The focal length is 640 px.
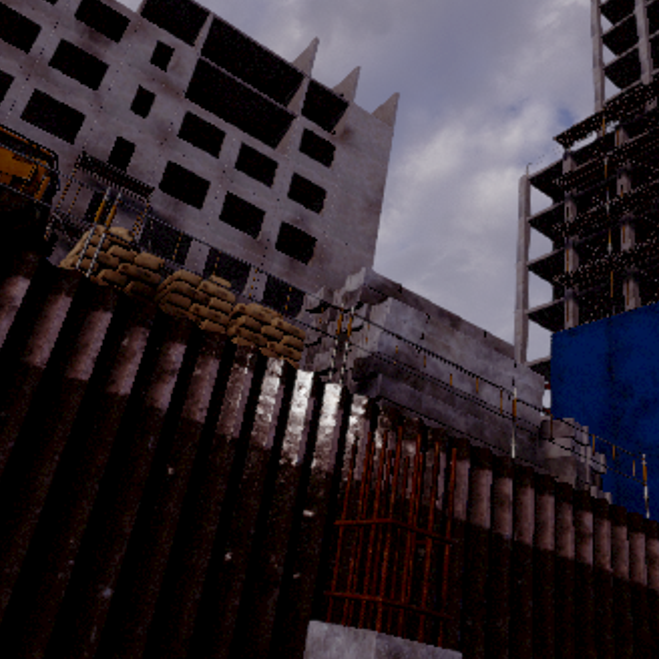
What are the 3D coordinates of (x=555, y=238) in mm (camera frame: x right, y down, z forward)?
(17221, -7248, 50751)

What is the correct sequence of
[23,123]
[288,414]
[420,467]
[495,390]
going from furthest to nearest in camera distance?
1. [23,123]
2. [495,390]
3. [288,414]
4. [420,467]

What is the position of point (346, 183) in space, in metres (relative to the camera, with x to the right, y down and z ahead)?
(1.04, -10.37, 44.84)

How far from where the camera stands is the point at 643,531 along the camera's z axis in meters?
12.9

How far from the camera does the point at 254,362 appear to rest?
28.1 ft

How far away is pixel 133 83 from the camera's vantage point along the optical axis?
120 ft

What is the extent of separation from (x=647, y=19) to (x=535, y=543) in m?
56.0

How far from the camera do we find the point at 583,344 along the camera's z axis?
1510 inches

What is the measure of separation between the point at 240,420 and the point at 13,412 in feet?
8.91

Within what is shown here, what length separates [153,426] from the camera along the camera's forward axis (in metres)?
7.52

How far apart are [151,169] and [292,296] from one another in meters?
12.1

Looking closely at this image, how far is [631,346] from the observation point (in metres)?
35.8

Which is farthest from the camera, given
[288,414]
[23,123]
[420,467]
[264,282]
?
[264,282]

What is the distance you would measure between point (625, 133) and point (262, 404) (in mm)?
44134

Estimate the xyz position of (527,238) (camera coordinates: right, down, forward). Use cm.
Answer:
(1450, -697, 4871)

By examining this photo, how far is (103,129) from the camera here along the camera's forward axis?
34.6m

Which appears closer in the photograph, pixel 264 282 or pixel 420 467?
pixel 420 467

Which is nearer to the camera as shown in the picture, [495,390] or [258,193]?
[495,390]

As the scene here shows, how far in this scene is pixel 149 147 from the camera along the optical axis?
36118 millimetres

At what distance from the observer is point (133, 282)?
9.03 meters

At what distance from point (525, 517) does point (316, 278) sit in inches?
1219

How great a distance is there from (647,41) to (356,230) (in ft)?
96.5

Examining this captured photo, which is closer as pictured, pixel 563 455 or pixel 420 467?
pixel 420 467
